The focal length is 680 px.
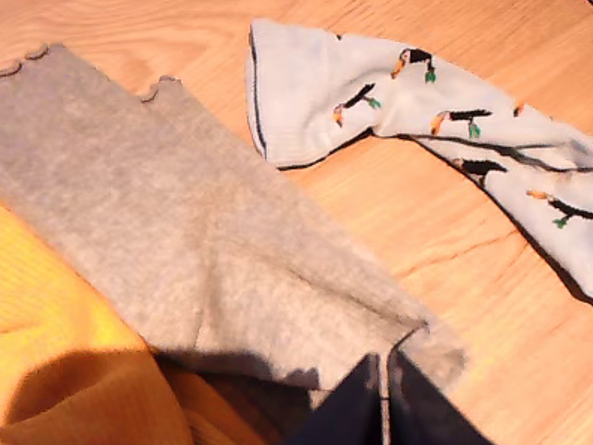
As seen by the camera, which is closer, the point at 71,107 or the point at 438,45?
the point at 71,107

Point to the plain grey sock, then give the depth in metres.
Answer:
(157, 221), 0.266 metres

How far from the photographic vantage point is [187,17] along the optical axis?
0.355 metres

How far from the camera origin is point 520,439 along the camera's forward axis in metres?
0.267

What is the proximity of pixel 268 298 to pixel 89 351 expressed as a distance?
0.066 meters

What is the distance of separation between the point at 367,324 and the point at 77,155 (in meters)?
0.135

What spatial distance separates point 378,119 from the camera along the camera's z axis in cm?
31.7

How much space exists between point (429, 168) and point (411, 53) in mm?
58

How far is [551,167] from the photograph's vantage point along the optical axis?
31.0cm

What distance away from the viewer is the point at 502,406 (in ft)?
0.893

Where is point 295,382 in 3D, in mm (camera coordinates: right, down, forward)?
(0, 61, 258)

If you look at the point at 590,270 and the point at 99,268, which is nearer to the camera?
the point at 99,268

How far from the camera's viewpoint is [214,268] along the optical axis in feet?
0.878

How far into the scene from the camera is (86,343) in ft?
0.809

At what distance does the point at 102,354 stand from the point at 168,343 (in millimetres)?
22

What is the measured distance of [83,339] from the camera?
24.7cm

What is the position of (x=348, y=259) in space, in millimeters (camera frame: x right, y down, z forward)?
(22, 16, 287)
